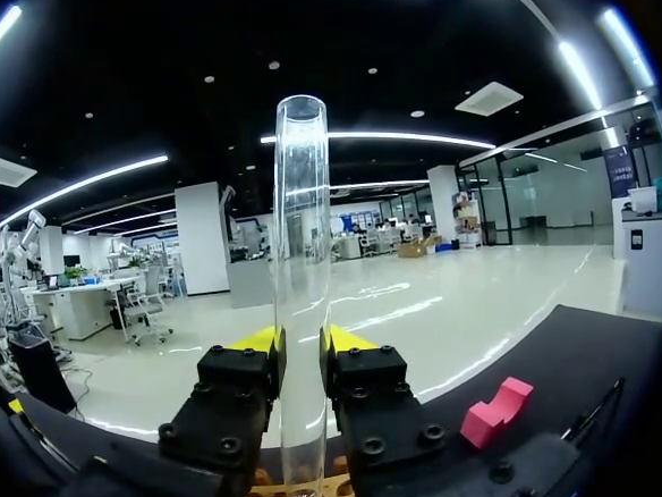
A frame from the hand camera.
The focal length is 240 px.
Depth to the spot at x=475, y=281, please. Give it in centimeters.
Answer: 312 centimetres.
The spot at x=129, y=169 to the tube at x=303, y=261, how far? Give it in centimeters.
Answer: 470 centimetres.
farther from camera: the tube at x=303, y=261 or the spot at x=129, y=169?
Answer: The spot at x=129, y=169.
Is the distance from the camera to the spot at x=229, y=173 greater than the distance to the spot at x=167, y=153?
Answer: Yes.
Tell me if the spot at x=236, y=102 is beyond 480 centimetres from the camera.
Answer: No.
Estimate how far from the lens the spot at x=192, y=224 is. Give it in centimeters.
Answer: 441 centimetres.
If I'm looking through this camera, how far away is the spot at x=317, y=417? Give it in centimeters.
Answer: 8 centimetres.
